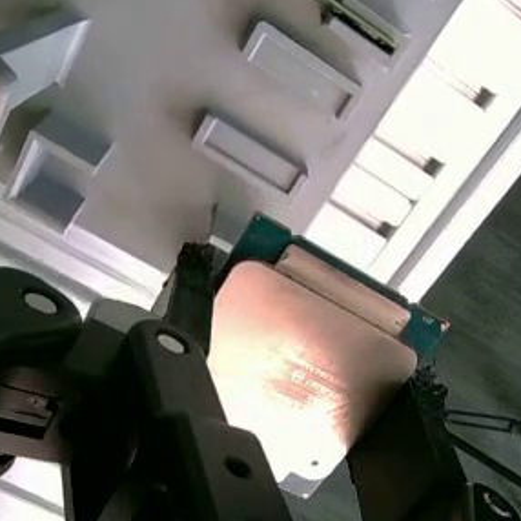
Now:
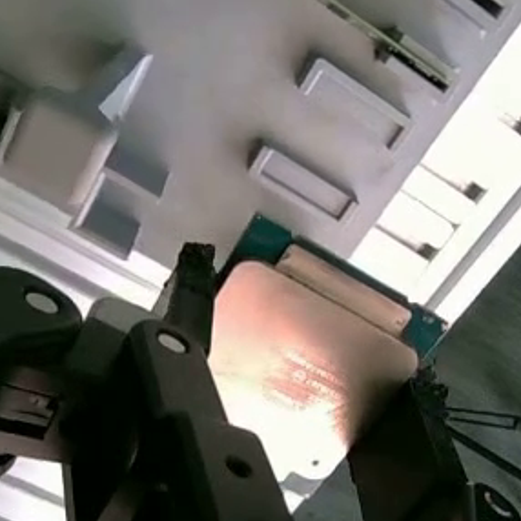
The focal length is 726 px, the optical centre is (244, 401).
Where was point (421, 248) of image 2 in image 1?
[379, 226]
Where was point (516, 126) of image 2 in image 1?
[474, 97]
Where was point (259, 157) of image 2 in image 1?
[203, 127]
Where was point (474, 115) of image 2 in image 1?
[428, 83]
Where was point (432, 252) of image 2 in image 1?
[390, 230]
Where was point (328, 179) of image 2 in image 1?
[276, 150]
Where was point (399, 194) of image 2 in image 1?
[352, 167]
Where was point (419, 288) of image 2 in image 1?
[377, 269]
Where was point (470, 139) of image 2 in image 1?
[426, 109]
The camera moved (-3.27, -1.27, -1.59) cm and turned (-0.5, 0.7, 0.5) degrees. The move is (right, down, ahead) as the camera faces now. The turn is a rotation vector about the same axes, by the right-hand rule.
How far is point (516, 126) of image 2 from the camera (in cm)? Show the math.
In image 1: (474, 97)
Lens distortion: small
Corrected for the turn = (474, 97) rotated by (0.5, -0.7, -0.5) degrees = (462, 89)
Shift in x = 462 - 516 = -54 px
Pixels from centre = 462 - 244 = 218 px
Depth = (focal length * move right - pixels from centre * move ahead) / shift = (726 * (-3.27) - 218 * (-1.59)) / (-54) = (-2374.02 - (-346.62)) / (-54) = -2027.4 / (-54) = 37.5 cm
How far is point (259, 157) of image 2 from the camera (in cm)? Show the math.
In image 1: (203, 127)
Lens distortion: small
Corrected for the turn = (203, 127) rotated by (0.5, -0.7, -0.5) degrees = (192, 120)
Shift in x = 192 - 259 = -67 px
Pixels from centre = 192 - 244 = -52 px
Depth = (focal length * move right - pixels from centre * move ahead) / shift = (726 * (-3.27) - (-52) * (-1.59)) / (-67) = (-2374.02 - 82.68) / (-67) = -2456.7 / (-67) = 36.7 cm
